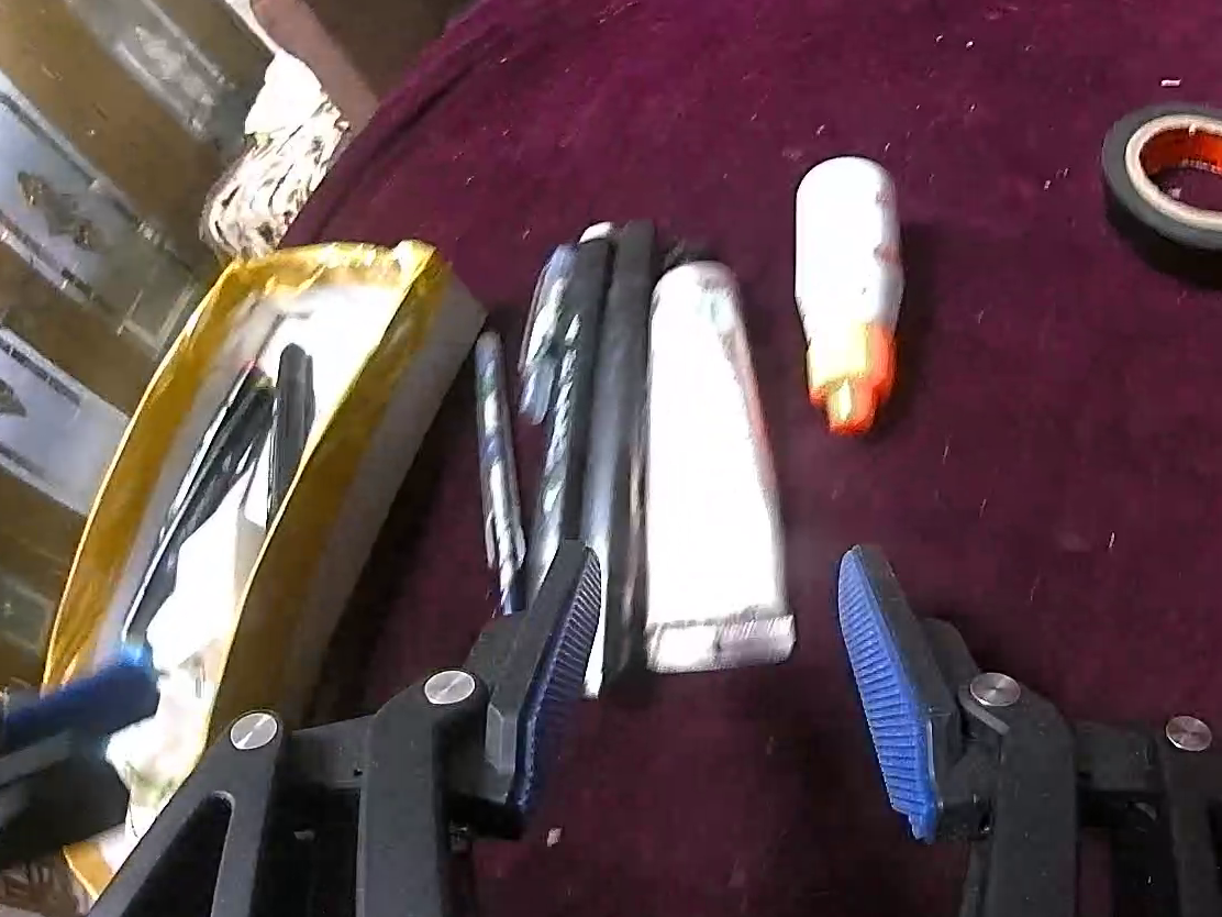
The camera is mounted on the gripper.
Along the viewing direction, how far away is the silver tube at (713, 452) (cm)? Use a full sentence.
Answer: The silver tube at (713, 452) is at a depth of 16 cm.
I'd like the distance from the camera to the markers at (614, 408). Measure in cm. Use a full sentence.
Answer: From where the picture was taken, the markers at (614, 408) is about 17 cm away.
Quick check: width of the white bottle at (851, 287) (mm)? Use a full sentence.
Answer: For the white bottle at (851, 287), the width is 26 mm.
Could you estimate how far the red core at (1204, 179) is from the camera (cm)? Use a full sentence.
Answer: The red core at (1204, 179) lies at roughly 15 cm from the camera.
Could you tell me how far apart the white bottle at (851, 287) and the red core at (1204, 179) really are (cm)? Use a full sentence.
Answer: The white bottle at (851, 287) and the red core at (1204, 179) sit about 11 cm from each other.
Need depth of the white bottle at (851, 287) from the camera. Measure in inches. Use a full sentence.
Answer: Along the camera's viewing axis, the white bottle at (851, 287) is 6 in out.
